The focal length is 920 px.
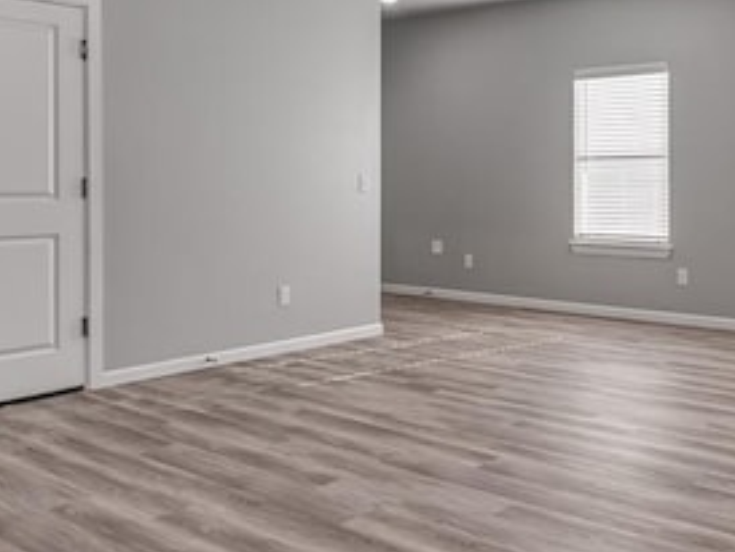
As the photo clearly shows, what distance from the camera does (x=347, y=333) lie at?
264 inches

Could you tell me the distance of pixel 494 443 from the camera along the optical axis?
3975 mm

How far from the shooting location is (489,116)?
8.41 meters

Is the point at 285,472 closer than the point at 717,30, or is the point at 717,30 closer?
the point at 285,472

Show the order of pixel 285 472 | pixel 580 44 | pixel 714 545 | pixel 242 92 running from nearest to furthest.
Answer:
1. pixel 714 545
2. pixel 285 472
3. pixel 242 92
4. pixel 580 44

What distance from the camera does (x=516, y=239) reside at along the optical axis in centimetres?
831

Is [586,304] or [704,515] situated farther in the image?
[586,304]

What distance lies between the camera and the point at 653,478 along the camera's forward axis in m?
3.41

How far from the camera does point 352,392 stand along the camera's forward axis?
5.06 meters

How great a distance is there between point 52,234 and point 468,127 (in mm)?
4497

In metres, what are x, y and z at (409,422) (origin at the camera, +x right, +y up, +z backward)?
(0.21, -0.67, -4.38)

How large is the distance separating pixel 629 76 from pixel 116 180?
164 inches

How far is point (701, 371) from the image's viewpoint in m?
5.29

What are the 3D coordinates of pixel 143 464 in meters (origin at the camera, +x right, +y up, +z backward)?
(-0.85, -0.73, -3.92)

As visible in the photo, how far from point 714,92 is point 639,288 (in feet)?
5.64

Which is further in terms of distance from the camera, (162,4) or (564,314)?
(564,314)

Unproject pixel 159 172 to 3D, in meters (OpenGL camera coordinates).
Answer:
(-1.16, 0.61, -5.53)

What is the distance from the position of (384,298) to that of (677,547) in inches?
255

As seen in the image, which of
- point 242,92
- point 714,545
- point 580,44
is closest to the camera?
point 714,545

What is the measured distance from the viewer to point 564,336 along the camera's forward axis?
6.71 m

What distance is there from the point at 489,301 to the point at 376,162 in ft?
7.76

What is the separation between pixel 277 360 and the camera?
19.8 feet

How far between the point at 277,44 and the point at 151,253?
1.60m
